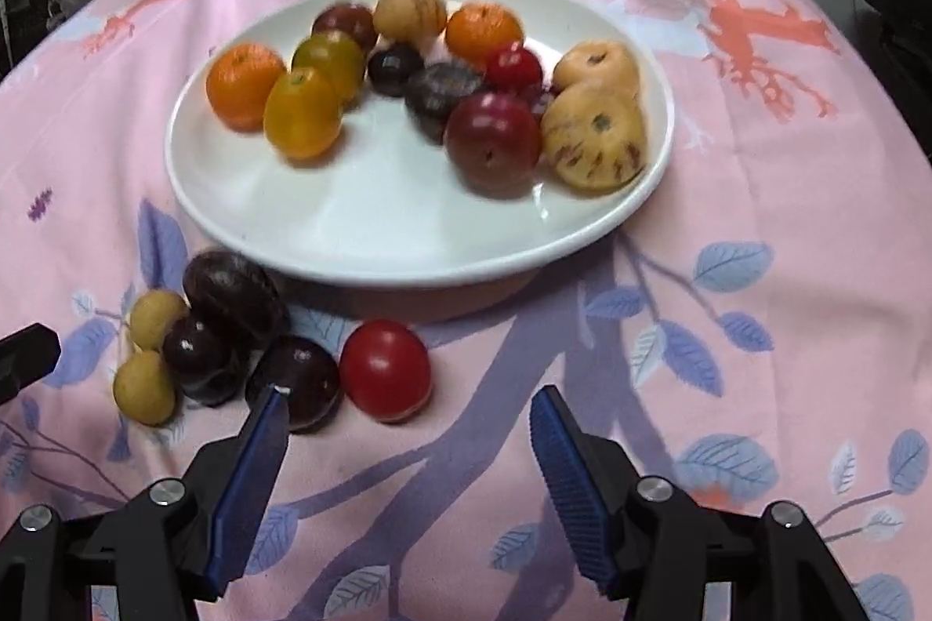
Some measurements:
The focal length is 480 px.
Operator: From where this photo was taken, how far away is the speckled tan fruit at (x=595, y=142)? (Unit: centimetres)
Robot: 17.5 centimetres
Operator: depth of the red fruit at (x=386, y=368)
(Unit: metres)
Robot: 0.146 metres
